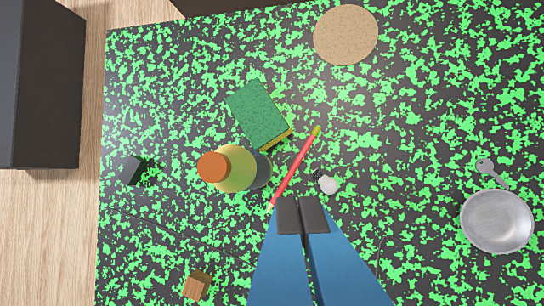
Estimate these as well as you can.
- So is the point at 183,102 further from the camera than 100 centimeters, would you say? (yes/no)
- no
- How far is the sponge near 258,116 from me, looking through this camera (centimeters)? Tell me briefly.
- The sponge near 258,116 sits about 37.0 centimeters away.
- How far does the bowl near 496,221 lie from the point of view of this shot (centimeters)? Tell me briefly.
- Roughly 33.2 centimeters.
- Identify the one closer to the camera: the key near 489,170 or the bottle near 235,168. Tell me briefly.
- Going with the bottle.
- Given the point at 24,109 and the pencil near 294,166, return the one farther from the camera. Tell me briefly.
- Probably the point at 24,109.
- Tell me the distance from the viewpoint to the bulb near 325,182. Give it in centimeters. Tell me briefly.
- Roughly 36.1 centimeters from the viewpoint.
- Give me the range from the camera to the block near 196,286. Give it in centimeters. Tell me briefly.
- Somewhere near 37.9 centimeters.
